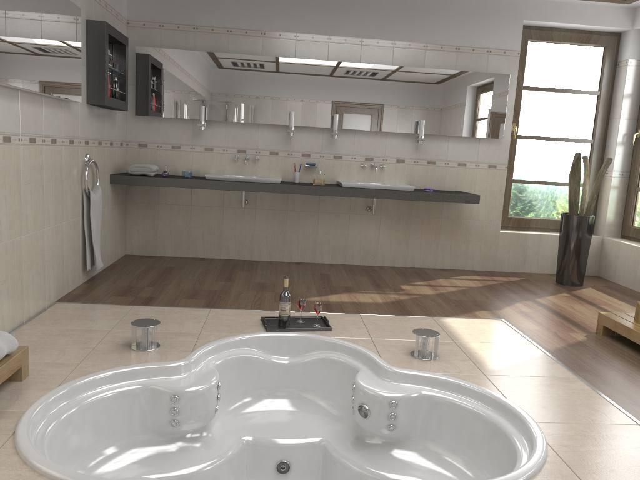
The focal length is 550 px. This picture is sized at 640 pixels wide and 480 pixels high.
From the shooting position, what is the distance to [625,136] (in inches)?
214

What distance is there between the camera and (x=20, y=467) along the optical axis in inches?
70.7

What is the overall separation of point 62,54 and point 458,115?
11.2 ft

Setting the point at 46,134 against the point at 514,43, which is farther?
the point at 514,43

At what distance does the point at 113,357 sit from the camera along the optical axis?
275 cm

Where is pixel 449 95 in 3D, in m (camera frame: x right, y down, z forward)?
(1.21, -1.35, 5.18)

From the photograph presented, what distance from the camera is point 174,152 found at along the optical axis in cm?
516

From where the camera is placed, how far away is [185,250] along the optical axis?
5.31m

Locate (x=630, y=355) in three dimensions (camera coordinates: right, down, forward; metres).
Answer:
(1.82, 0.68, 3.25)

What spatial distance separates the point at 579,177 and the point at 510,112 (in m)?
0.90

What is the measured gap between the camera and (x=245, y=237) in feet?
17.5

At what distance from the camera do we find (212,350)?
9.68ft

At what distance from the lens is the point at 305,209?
5.33 metres

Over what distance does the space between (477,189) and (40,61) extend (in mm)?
3919

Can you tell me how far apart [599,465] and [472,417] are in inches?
24.6

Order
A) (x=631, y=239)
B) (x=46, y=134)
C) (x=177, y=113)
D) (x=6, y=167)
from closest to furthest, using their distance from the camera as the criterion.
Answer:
1. (x=6, y=167)
2. (x=46, y=134)
3. (x=177, y=113)
4. (x=631, y=239)

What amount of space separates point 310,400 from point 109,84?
2.80m

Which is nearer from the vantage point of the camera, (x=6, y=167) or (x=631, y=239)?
(x=6, y=167)

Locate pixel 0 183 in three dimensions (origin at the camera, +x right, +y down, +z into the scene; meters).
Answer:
(-1.63, -0.29, 2.84)

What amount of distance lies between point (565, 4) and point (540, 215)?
2019 millimetres

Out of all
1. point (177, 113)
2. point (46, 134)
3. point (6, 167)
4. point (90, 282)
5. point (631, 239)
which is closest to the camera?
point (6, 167)

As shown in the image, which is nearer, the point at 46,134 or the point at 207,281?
the point at 46,134

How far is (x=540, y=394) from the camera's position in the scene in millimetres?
2618
